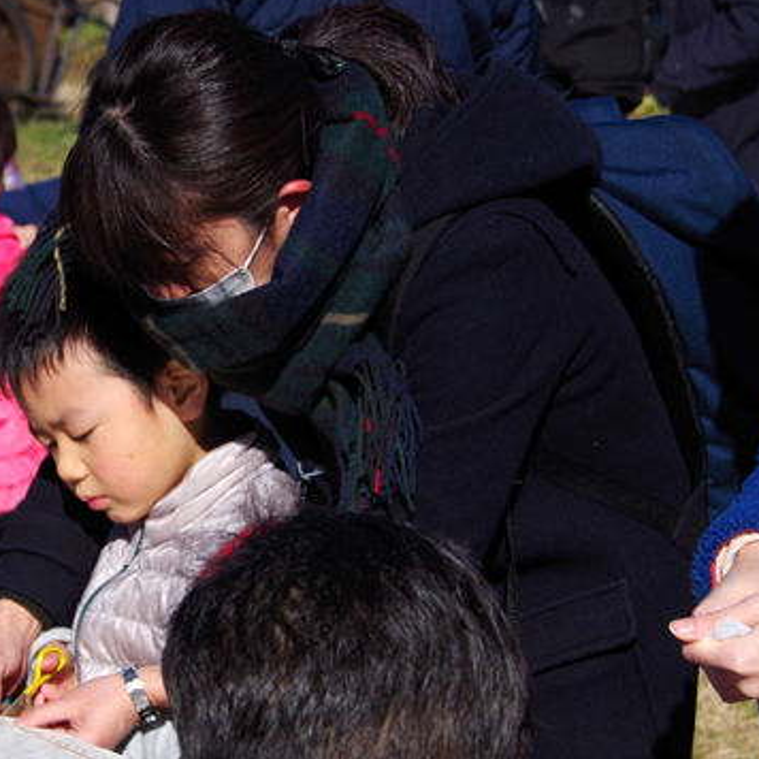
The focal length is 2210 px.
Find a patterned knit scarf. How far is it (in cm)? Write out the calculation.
Position in the image: (325, 310)
Endpoints: (337, 502), (350, 62)
Size in the image = sqrt((350 - 337)**2 + (502 - 62)**2) = 440 px
Physical size ~ 32.4 cm
Distance = focal length * physical size / size in the image = 2210 * 32.4 / 440 = 162.7 cm
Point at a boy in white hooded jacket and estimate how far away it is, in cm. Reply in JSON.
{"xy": [126, 478], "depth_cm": 186.7}
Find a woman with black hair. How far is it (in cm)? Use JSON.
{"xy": [404, 367], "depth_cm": 163.6}
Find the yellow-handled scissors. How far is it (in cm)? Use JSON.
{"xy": [35, 683], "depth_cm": 193.4}
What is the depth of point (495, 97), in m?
1.65
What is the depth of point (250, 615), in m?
1.27
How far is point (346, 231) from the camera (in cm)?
160.8
